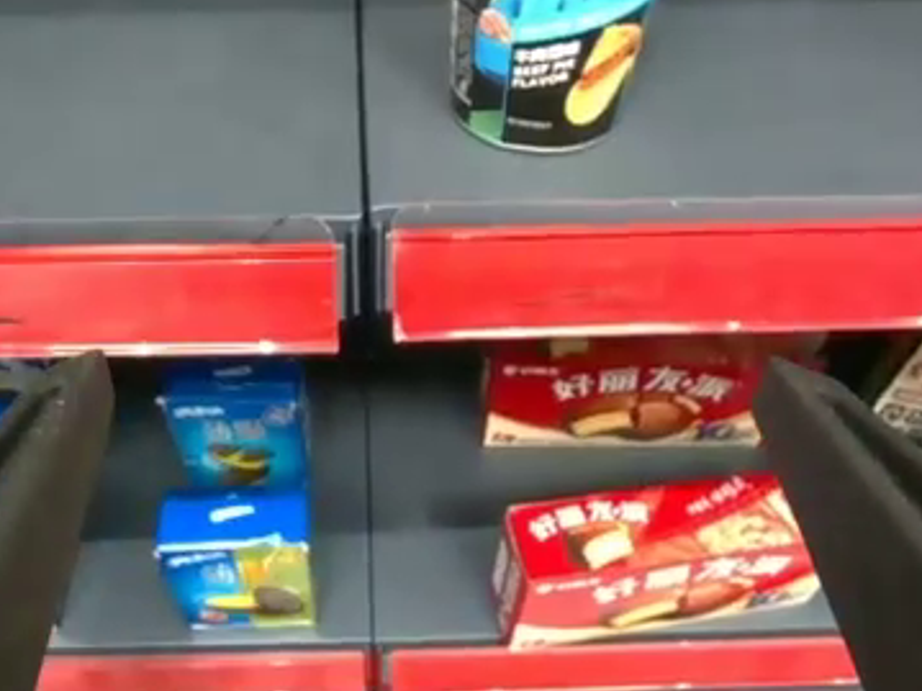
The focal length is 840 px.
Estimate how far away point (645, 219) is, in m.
0.30
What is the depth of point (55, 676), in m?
0.66
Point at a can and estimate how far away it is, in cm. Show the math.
Location: (550, 1)
Edge pixels: (453, 48), (638, 48)
Apparent size = 638 - 453 = 185 px
Physical size ≈ 6.5 cm
Distance = focal length · physical size / apparent size = 840 · 6.5 / 185 = 29.5 cm
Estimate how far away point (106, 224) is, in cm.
29.6
